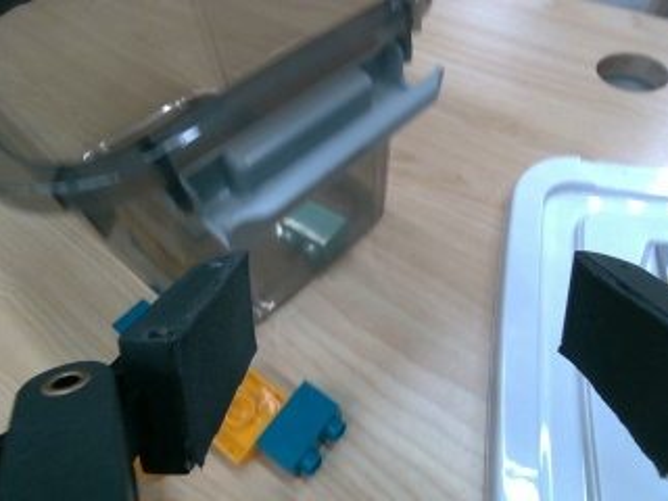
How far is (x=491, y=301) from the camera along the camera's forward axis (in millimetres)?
220

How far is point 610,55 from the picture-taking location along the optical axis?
32.6 cm

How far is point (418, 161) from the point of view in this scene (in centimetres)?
28.4

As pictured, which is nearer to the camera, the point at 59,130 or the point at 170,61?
the point at 59,130

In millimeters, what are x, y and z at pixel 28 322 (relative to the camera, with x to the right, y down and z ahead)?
(-161, 38, 253)

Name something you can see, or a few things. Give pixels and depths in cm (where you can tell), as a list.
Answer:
- lid (531, 318): 20.1 cm
- orange brick (249, 408): 19.5 cm
- latch (316, 147)
- teal brick (301, 428): 18.4 cm

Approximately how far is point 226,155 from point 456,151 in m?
0.192

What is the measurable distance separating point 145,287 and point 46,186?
15.0 centimetres

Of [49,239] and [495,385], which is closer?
[495,385]

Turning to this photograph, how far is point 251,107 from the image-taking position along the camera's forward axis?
130mm

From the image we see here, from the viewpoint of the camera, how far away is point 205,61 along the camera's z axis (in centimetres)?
34.7

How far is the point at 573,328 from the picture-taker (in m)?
0.090

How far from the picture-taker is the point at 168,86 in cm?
34.8

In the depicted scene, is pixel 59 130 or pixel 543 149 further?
pixel 59 130

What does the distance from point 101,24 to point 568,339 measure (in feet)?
1.085

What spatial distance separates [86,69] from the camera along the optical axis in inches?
12.17

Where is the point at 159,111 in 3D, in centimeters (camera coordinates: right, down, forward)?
(-13.0, -10.4, 35.2)

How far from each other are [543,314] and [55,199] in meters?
0.192
